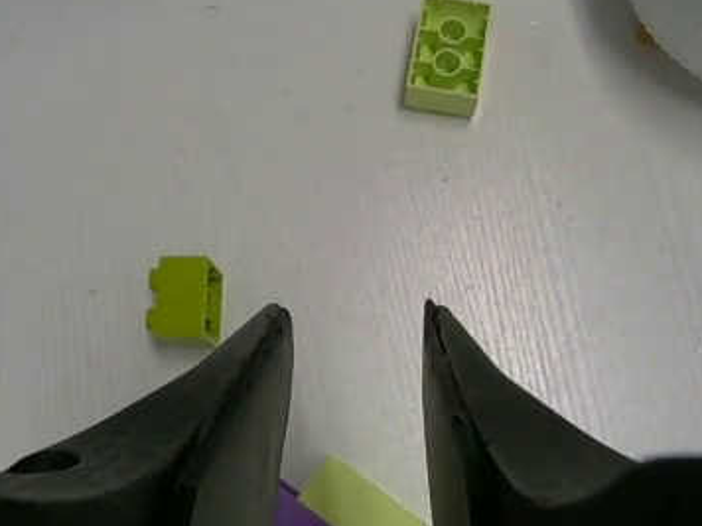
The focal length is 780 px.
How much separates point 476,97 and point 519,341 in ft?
0.34

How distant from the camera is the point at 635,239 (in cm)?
33.0

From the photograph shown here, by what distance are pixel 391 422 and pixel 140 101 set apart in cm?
18.2

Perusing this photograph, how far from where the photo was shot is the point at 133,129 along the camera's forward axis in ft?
1.15

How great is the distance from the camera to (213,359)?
0.384ft

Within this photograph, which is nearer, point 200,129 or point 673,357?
point 673,357

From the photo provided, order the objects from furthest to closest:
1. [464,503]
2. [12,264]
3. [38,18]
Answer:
[38,18], [12,264], [464,503]

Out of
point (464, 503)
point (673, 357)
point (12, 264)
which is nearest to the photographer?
point (464, 503)

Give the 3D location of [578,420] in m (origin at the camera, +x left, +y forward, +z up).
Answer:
(-0.093, 0.312, -0.064)

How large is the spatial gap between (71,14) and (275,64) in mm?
101

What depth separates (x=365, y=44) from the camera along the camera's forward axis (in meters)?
0.36

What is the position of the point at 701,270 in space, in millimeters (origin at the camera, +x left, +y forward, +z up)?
(-151, 325, -3)

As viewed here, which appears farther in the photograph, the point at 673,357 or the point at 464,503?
the point at 673,357

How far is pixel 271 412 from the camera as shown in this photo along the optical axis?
0.429ft

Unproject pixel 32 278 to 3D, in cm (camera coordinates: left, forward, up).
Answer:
(13.6, 33.6, -0.7)

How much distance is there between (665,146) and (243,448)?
29.2 cm

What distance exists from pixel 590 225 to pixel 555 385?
0.235 ft

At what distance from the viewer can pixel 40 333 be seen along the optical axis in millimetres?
329

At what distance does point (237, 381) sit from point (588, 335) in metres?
0.24

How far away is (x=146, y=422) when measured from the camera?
0.09 metres

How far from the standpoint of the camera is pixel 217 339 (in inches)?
12.75

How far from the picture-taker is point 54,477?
72 mm
